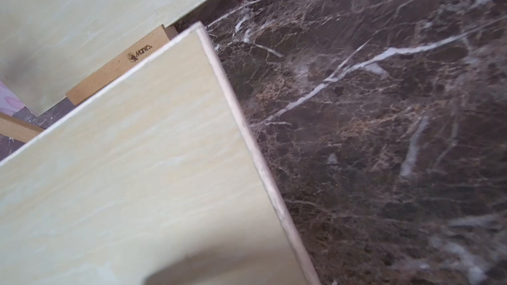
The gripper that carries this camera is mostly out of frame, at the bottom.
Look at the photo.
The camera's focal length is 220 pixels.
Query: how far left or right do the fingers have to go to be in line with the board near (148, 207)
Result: The horizontal offset in the image from the tool tip to the board near (148, 207) is 0.044 m left.
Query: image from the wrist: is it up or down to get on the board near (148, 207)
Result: Per the wrist feed, pointing the jaws at the board near (148, 207) needs a move up.
